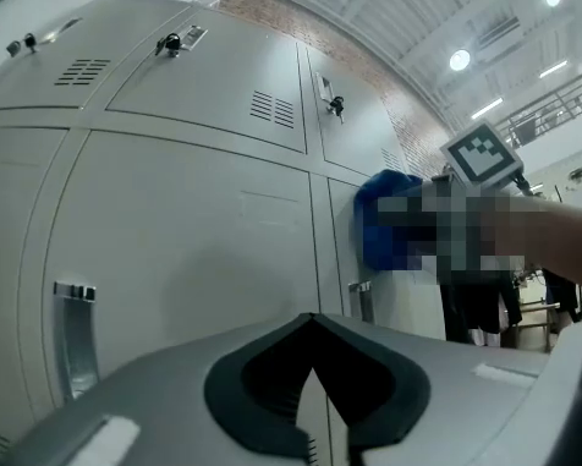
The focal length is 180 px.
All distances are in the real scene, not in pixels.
measured distance point column 243, row 157 to point column 341, row 131: 20.9 centimeters
far object point column 341, row 131 vs point column 159, row 132: Point column 341, row 131
nearer to lens (point column 202, row 160 / point column 360, row 308): Point column 202, row 160
